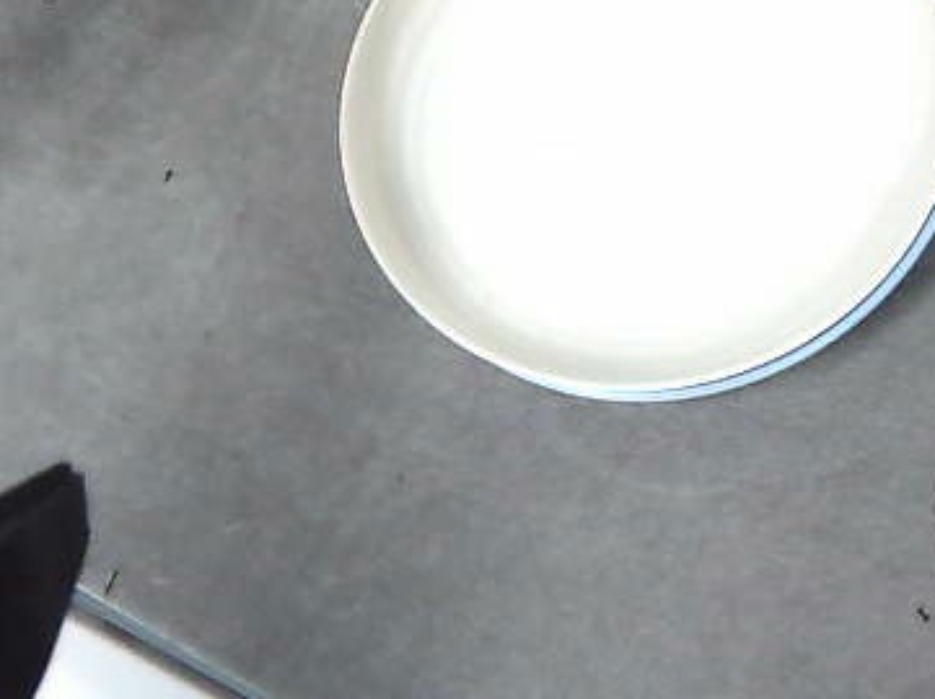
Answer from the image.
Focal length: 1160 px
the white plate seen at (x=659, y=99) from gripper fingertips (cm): 29.8
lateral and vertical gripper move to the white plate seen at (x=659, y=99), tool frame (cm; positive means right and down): 5.0, 3.6
